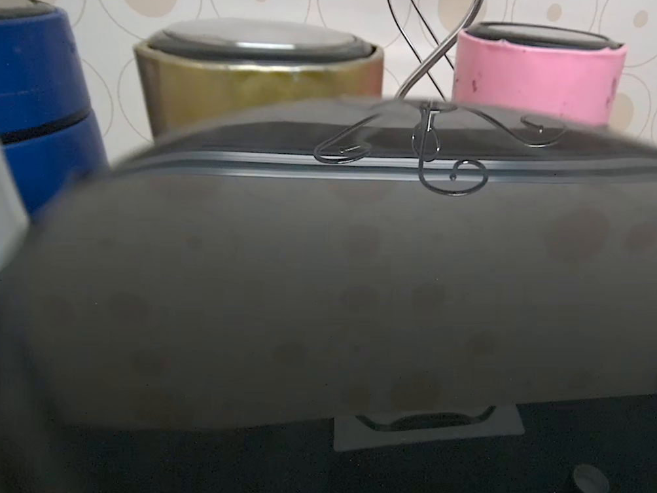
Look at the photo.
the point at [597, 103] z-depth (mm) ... 137
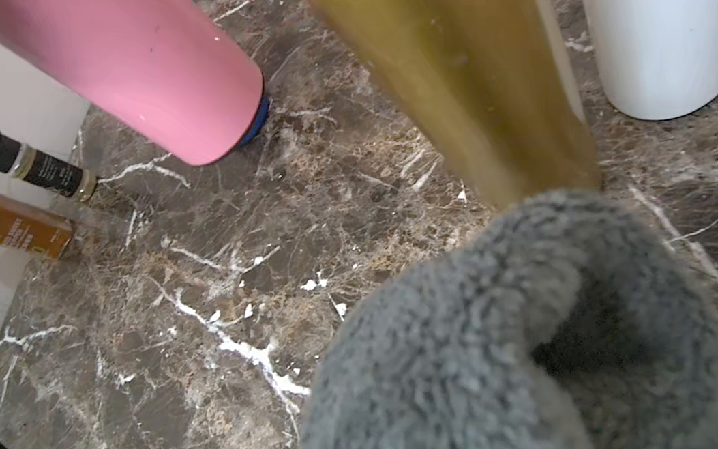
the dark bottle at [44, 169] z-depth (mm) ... 556
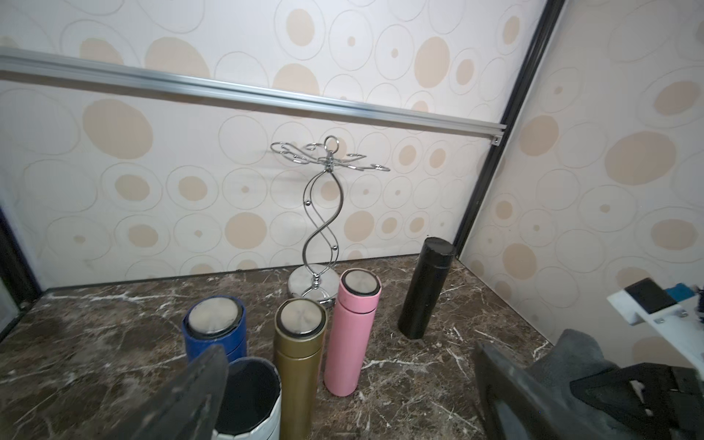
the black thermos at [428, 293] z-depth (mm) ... 512
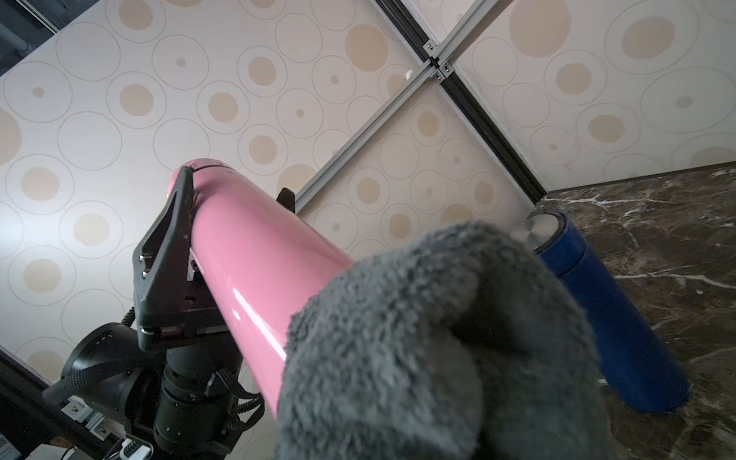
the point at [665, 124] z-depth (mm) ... 501
